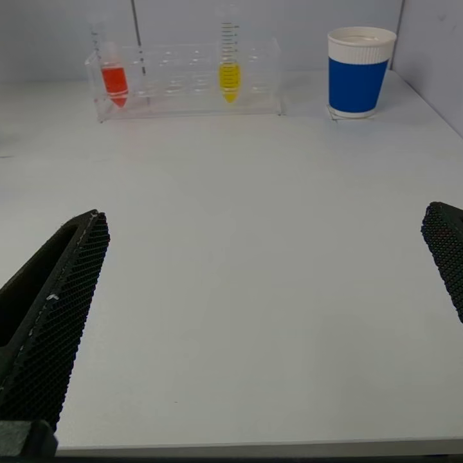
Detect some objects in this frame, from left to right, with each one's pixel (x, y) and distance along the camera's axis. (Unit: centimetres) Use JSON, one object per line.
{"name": "test tube", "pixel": [114, 75], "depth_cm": 51.9}
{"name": "clear test tube rack", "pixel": [176, 80], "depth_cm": 55.7}
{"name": "test tube", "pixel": [229, 76], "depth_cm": 51.5}
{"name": "blue paper cup", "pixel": [359, 57], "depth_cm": 46.3}

